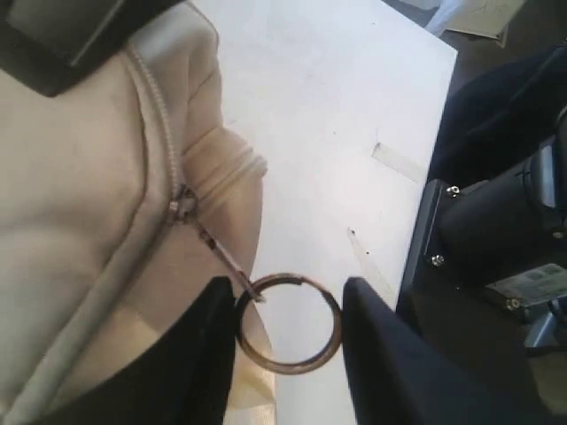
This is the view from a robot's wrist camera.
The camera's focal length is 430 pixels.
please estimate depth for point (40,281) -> 118 millimeters
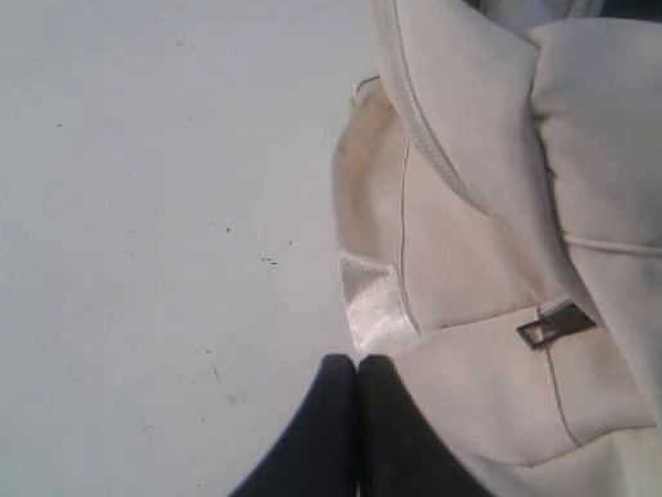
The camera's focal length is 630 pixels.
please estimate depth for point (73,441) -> 246 millimeters
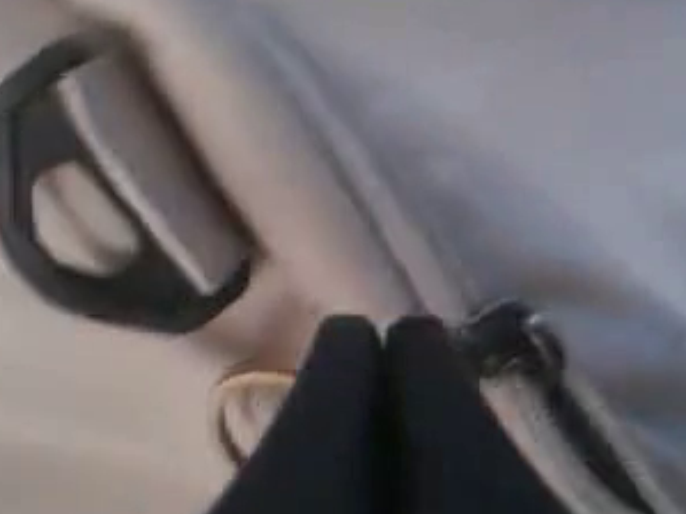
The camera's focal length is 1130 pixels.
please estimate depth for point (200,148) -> 170 millimeters
